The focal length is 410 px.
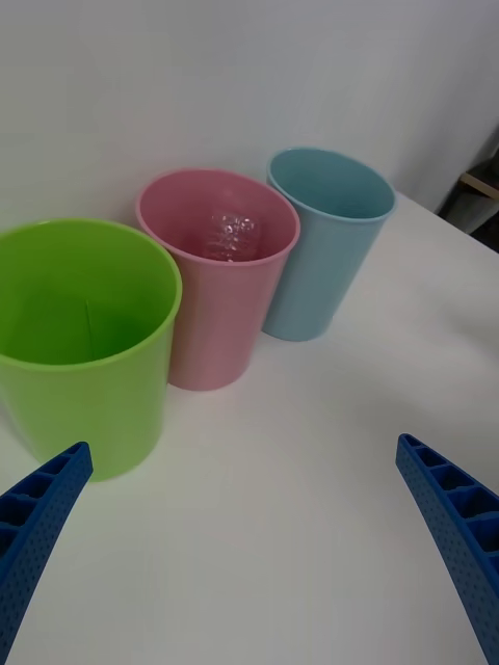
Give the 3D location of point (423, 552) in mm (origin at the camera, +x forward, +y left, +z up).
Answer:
(430, -186, -231)

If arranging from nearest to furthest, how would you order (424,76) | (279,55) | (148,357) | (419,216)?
(148,357) → (279,55) → (424,76) → (419,216)

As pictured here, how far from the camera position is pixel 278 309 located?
1.849 feet

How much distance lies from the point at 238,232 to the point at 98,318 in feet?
0.625

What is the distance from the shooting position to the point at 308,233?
18.12 inches

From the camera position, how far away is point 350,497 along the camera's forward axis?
0.461 metres

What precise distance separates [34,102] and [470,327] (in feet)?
2.271

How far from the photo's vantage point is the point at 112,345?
0.460 m

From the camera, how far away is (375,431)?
1.730ft

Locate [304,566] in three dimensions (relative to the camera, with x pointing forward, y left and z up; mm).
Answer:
(404, -56, -232)

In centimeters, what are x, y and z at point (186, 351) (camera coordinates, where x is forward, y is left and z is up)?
(46.4, 7.0, -1.9)

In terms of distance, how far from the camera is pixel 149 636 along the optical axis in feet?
1.148

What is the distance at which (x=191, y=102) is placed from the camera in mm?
445

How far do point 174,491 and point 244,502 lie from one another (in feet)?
0.253

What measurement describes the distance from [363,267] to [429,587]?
51.9cm

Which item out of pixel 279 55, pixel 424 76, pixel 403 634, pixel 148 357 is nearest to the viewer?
pixel 148 357

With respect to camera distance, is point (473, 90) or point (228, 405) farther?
point (473, 90)

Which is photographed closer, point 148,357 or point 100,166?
point 148,357

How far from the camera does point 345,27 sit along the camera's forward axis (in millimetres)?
539

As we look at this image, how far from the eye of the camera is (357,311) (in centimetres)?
68.0

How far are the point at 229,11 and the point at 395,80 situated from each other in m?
0.424

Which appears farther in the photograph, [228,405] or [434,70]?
[434,70]

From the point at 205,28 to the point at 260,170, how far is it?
218mm
